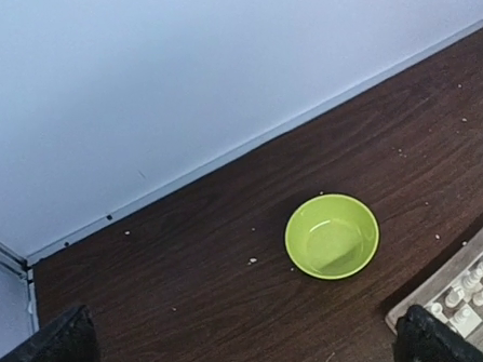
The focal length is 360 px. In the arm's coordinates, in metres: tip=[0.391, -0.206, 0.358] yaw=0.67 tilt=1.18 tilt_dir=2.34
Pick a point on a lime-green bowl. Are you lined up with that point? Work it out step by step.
Lime-green bowl: pixel (333, 231)
Where the gripper would land if lowered vertically: below the image
Gap right in the image ≈ 0.037 m
Gap up in the image ≈ 0.201 m
Image right, in the arm's axes = (cos(yaw), sin(yaw)) = (cos(0.67), sin(0.67)) = (0.784, 0.621)
Image up, in the arm's axes = (-sin(yaw), cos(yaw)) = (-0.621, 0.784)
Move = gap right * image right + gap up * image up = 0.037 * (0.784, 0.621) + 0.201 * (-0.621, 0.784) = (-0.096, 0.181) m
New position = tip + move = (0.391, -0.206) + (-0.096, 0.181) = (0.295, -0.025) m
Length of the move = sqrt((-0.096)^2 + 0.181^2) = 0.205 m
Lined up (within 0.02 m)? 0.205 >= 0.02, so no
